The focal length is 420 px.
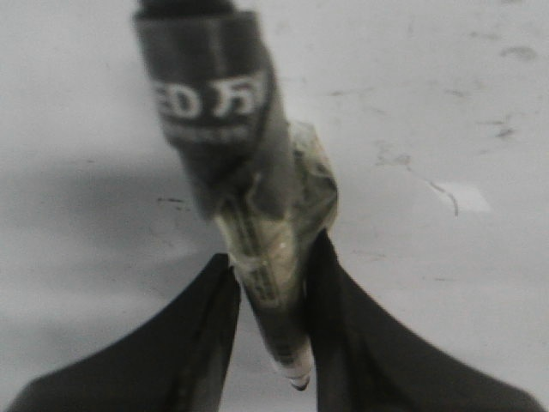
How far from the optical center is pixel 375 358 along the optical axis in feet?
0.215

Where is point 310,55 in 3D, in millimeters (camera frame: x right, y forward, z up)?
(8, 93, 29)

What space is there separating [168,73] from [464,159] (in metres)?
0.072

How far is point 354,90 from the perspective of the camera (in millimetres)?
97

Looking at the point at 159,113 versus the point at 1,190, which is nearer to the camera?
the point at 159,113

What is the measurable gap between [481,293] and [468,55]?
3.00 inches

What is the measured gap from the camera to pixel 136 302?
152 millimetres

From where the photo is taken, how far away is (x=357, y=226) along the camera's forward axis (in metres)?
0.120

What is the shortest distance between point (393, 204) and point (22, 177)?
0.105 meters

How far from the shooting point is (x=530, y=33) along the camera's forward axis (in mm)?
86

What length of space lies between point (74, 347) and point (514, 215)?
0.168 m

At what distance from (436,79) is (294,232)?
0.046 m

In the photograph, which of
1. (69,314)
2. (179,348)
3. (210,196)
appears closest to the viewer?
(179,348)

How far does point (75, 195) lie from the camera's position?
12.4 centimetres

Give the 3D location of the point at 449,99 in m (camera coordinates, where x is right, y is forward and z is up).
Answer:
(0.039, 0.096, 0.020)

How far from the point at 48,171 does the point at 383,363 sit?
103 mm

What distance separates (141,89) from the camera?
0.102m

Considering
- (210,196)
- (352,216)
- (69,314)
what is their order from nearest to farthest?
(210,196)
(352,216)
(69,314)

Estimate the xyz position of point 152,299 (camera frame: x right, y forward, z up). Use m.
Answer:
(-0.043, 0.149, -0.040)

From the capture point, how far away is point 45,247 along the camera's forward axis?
13.9 cm

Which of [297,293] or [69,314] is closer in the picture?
[297,293]

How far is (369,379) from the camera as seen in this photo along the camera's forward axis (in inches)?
2.39
